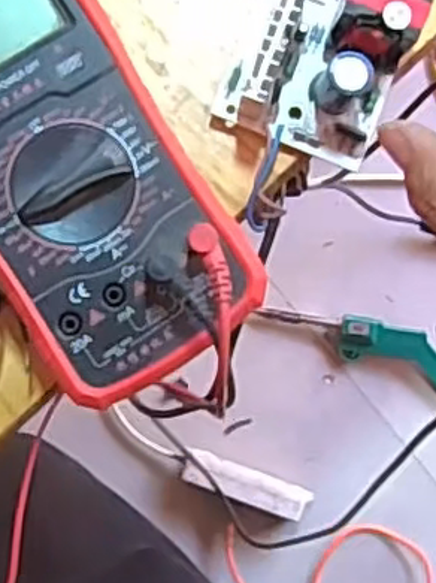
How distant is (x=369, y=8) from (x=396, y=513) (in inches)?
25.88

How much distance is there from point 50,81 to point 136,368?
111 millimetres

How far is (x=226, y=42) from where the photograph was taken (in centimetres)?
37.8

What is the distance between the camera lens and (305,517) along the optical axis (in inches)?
34.77

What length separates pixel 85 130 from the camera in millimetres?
330

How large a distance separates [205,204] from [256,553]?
2.005 feet

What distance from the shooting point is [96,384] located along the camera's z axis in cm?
33.1

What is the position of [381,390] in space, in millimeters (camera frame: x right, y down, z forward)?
(163, 97, 897)

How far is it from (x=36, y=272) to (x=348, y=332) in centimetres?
59.4

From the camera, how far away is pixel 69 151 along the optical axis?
33.1cm

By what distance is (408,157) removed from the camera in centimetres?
31.7

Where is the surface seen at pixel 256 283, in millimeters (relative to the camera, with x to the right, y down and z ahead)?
(14, -4, 334)

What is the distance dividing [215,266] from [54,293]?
0.205ft

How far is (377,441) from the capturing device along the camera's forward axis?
897 mm

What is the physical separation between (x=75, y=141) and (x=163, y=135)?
1.29 inches

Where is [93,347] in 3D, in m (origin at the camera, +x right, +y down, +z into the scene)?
(-0.045, 0.020, 0.332)

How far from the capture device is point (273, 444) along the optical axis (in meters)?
0.904

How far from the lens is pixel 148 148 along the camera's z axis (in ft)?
1.088
